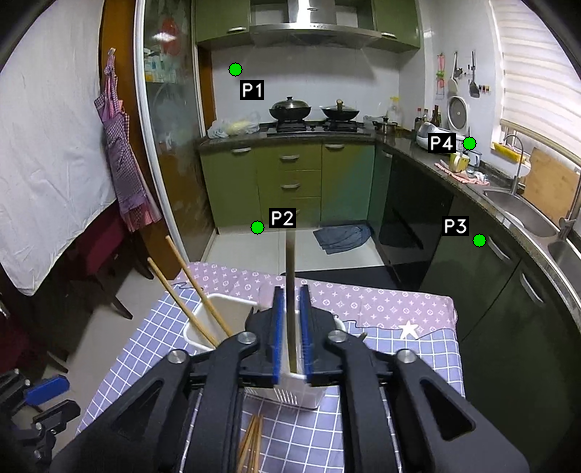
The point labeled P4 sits 97 cm from the camera.
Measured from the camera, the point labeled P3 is 56 cm away.
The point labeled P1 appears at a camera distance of 150 cm.
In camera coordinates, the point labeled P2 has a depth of 185 cm.
